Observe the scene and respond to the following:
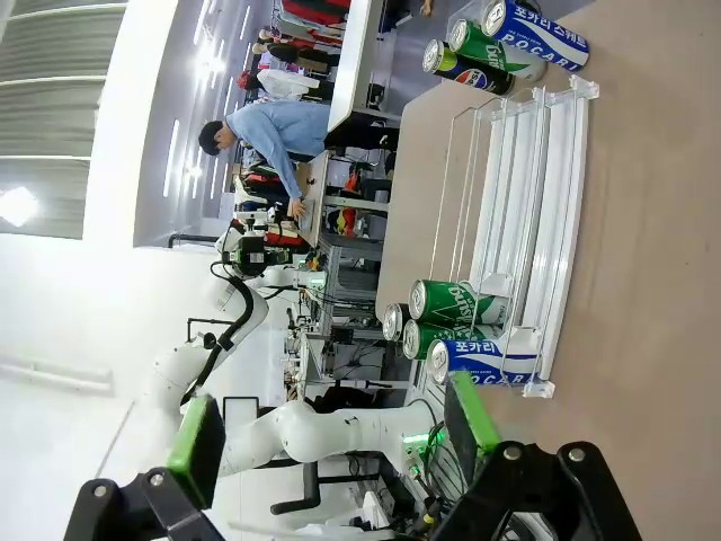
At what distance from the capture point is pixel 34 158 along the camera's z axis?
2919mm

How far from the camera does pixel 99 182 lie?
3.20 metres

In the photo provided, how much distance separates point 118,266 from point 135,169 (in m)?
0.92

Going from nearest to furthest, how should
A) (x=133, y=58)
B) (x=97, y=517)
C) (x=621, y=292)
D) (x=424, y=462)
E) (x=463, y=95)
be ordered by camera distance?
(x=97, y=517) → (x=621, y=292) → (x=463, y=95) → (x=424, y=462) → (x=133, y=58)

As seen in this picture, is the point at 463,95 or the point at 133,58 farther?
the point at 133,58

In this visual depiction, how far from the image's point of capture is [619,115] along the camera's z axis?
1.205 ft

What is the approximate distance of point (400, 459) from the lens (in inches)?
38.82

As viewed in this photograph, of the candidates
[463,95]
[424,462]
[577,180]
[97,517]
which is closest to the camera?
[97,517]

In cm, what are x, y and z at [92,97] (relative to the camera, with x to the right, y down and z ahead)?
(-250.0, -168.4, 298.2)

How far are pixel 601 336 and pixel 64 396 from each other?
4.61 meters

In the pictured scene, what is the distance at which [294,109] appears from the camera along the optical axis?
2383mm

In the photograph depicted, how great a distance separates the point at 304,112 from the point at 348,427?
2036 mm

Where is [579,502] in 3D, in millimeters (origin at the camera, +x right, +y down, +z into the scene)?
(52, 54, 79)

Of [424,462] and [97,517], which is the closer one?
[97,517]

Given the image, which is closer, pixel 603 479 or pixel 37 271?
pixel 603 479

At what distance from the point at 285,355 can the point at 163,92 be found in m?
2.75

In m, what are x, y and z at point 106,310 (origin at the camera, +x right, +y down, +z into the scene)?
(-2.465, 0.307, 3.437)

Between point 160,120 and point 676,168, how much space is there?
415.2 cm

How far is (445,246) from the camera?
0.77 metres

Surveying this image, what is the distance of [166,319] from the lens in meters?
3.62

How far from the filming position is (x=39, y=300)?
126.11 inches

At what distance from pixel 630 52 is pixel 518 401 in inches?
18.12

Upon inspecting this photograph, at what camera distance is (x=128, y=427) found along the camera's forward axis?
3262mm
